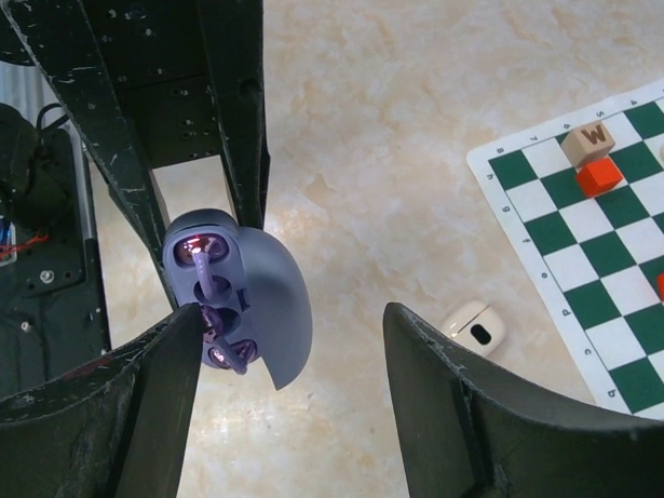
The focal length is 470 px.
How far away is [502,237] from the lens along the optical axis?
1.506 ft

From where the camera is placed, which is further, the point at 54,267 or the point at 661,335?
the point at 54,267

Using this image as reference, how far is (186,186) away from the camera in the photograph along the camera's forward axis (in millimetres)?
504

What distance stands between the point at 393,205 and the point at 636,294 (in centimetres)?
23.2

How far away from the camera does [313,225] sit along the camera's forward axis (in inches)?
18.81

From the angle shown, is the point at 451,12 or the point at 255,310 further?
the point at 451,12

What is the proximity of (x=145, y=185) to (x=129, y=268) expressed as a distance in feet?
1.142

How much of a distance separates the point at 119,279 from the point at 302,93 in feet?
0.943

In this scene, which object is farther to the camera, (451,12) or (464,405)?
(451,12)

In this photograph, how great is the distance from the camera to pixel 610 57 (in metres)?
0.521

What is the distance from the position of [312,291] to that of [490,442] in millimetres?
388

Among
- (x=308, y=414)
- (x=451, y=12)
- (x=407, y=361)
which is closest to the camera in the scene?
(x=407, y=361)

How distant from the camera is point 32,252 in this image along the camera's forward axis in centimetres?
47.7

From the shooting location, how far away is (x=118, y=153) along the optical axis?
6.17 inches

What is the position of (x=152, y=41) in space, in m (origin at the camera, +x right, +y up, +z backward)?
(-0.063, 0.073, -0.161)

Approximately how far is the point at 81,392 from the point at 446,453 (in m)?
0.066

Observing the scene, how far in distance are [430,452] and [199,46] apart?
0.499ft

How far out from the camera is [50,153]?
0.516 m

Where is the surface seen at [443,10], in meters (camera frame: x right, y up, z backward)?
(0.132, 0.284, -0.560)

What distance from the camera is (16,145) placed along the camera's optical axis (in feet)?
1.286

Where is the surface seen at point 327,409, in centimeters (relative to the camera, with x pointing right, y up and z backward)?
(-0.4, -14.3, -41.6)

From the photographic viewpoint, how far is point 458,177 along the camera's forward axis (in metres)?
0.484

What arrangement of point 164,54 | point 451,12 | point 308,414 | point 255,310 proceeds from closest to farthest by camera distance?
point 255,310
point 164,54
point 308,414
point 451,12
